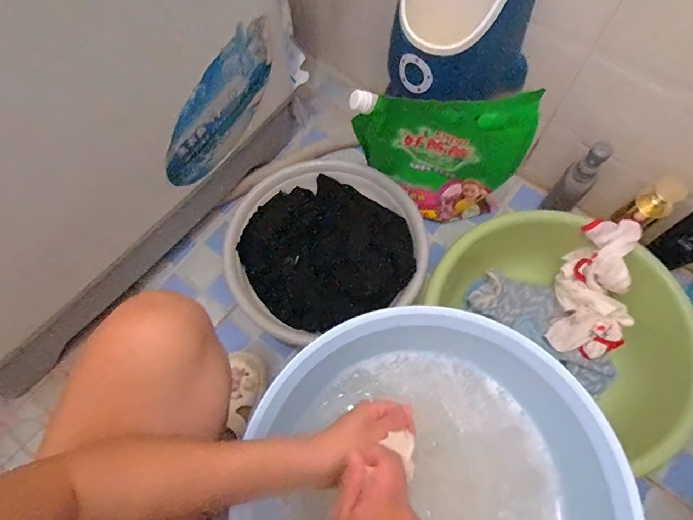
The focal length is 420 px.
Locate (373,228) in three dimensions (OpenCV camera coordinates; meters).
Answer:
(0.051, -0.060, 0.802)

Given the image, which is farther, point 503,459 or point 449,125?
point 449,125

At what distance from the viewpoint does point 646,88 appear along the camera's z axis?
0.639 m

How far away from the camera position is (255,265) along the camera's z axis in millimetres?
766

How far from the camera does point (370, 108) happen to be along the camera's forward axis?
2.102ft

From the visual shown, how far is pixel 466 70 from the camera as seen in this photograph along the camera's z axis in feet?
2.406

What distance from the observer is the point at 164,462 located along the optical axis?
346 mm

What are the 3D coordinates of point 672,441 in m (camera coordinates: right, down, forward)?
(0.462, 0.258, 0.600)

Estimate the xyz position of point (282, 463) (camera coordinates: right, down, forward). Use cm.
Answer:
(-5.6, 17.6, 36.7)

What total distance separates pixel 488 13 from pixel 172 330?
581mm

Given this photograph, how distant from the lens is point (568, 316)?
2.380 ft

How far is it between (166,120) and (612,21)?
2.154ft

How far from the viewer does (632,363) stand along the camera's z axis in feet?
2.358

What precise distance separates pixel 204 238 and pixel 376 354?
1.702ft

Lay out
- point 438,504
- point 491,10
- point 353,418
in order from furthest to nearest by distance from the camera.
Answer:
point 491,10 → point 438,504 → point 353,418

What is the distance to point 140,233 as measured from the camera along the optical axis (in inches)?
28.69

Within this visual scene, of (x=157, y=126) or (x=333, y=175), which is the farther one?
(x=333, y=175)

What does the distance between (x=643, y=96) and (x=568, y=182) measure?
16.7cm

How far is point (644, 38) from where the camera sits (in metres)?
0.593

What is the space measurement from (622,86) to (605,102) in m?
0.036

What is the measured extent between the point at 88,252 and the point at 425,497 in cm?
60.5

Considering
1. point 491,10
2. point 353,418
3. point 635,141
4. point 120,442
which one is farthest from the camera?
point 635,141
